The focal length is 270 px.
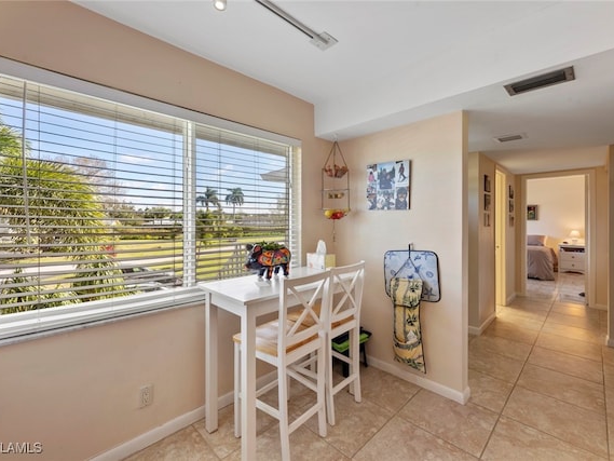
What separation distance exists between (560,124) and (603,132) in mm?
626

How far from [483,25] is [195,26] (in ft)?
5.62

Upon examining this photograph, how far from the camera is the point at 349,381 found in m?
1.99

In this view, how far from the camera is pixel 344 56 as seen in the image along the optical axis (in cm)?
193

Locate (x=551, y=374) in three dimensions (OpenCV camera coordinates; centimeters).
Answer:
(220, 129, 240)

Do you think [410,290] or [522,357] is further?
[522,357]

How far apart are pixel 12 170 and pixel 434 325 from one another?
2849 mm

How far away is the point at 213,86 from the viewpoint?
2.03 metres

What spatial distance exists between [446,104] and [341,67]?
82 cm

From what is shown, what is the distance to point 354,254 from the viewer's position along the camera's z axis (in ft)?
9.14

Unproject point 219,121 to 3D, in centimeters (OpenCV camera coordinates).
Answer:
(-65, -81, 205)

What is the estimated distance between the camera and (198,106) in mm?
1959

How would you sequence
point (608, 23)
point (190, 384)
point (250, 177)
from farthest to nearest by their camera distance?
point (250, 177) → point (190, 384) → point (608, 23)

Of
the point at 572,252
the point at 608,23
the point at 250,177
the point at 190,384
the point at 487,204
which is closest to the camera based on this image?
the point at 608,23

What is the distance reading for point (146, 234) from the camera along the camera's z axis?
5.89 ft

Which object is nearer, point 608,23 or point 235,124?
point 608,23

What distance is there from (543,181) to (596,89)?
23.7 ft

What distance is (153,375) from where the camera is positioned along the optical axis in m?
1.76

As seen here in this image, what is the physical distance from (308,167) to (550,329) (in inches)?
142

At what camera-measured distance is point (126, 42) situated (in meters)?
1.66

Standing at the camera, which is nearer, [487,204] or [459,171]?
[459,171]

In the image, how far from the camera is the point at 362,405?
2057 millimetres

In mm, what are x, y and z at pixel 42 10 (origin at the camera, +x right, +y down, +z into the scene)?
(-1338, -1116, 1417)
